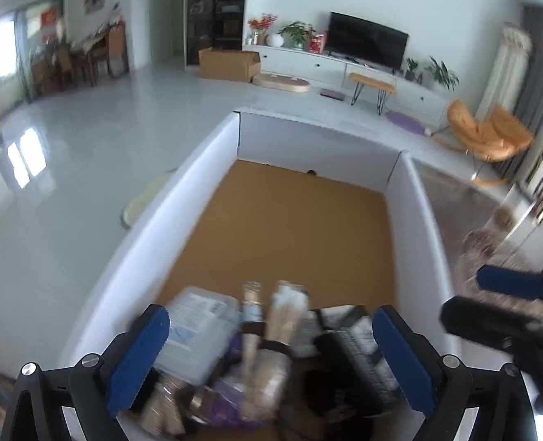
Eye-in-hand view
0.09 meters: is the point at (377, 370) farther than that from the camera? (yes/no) Yes
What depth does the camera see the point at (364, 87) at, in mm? ~2355 millimeters
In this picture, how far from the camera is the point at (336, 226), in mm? ~398 millimeters
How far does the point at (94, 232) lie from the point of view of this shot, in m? ~1.081 meters
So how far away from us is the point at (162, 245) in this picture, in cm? ~28.6 centimeters
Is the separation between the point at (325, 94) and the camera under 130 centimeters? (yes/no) No
